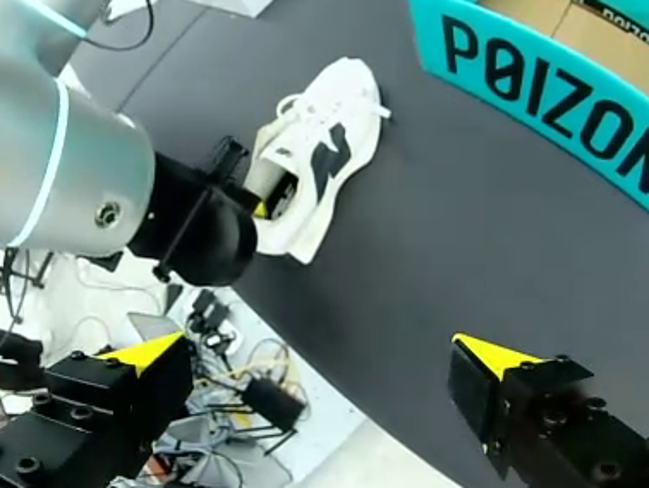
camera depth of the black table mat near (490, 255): 15.1 inches
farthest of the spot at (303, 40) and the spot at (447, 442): the spot at (303, 40)
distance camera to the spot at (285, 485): 37.4 inches
